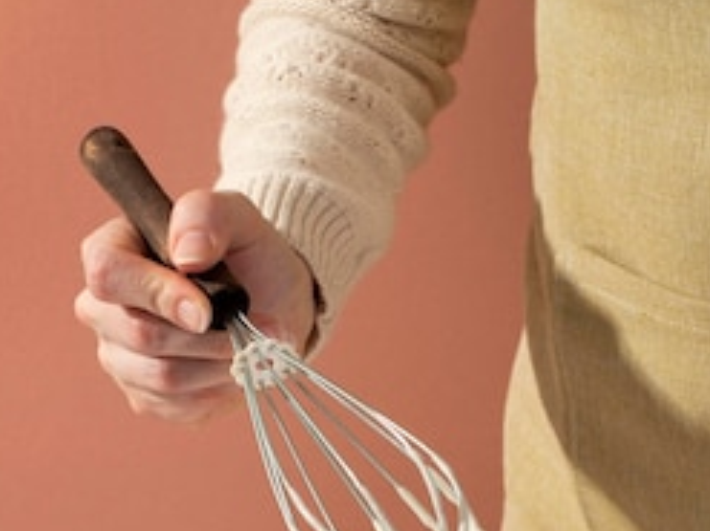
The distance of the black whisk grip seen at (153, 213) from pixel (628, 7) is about 0.24m.
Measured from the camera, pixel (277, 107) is 1.73m away.
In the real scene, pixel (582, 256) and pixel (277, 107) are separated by 0.16m, point to point.
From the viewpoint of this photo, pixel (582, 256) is 1.74m away.
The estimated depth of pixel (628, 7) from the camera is 1.64m.
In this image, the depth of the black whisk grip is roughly 1.56m.
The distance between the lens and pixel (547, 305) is 1.79m.
